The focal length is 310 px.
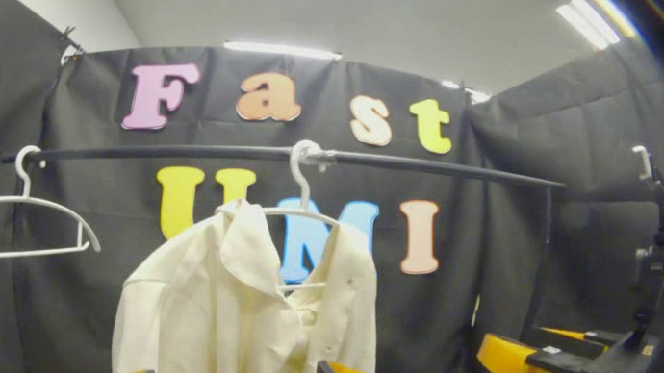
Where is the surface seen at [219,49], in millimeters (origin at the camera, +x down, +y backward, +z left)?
(-688, -1145, 428)

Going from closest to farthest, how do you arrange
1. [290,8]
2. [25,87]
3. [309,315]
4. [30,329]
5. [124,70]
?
[309,315]
[30,329]
[25,87]
[124,70]
[290,8]

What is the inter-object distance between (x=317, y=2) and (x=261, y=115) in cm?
183.0

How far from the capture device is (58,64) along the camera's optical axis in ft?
2.794

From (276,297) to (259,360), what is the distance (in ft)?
0.273

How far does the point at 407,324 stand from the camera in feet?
3.441

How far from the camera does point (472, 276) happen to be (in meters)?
1.181

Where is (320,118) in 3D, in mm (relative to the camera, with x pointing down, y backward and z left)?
(-303, -1193, 32)

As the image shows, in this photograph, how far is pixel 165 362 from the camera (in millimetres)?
218

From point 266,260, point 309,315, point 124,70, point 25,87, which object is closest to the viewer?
point 266,260

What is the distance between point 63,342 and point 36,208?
56.5cm

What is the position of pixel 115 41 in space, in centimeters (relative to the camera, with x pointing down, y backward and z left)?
(-145.9, -180.8, 161.2)

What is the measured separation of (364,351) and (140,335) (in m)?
0.329

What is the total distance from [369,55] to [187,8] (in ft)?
5.884

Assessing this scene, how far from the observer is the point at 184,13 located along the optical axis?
2.137 m

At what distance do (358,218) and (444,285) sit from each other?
0.488 m

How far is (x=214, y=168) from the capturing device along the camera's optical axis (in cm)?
97.7

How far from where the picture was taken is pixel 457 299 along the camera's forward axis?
1138mm

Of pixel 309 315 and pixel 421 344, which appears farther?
pixel 421 344

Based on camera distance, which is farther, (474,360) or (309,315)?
(474,360)

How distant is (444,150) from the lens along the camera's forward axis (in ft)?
4.414

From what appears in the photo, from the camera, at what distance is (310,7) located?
7.355 feet

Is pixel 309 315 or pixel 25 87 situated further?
pixel 25 87
